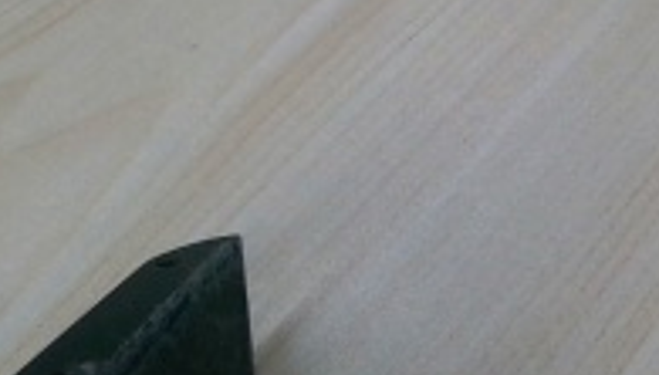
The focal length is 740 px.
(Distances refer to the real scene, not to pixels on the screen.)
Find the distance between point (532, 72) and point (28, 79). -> The Euclidean distance from point (532, 72) to point (28, 79) measures 8.8 cm.
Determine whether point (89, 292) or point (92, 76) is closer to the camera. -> For point (89, 292) versus point (92, 76), closer to the camera is point (89, 292).
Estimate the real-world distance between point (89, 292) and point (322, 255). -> The vector from point (89, 292) to point (322, 255) has a length of 3.5 cm.
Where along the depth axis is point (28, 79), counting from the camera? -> The camera is separated from point (28, 79) by 14.2 cm.
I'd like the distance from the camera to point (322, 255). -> The picture puts point (322, 255) at a depth of 11.4 cm.
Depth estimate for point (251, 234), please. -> In camera coordinates, point (251, 234) has a depth of 11.8 cm.
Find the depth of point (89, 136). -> The range from the camera to point (89, 136) is 13.3 cm.
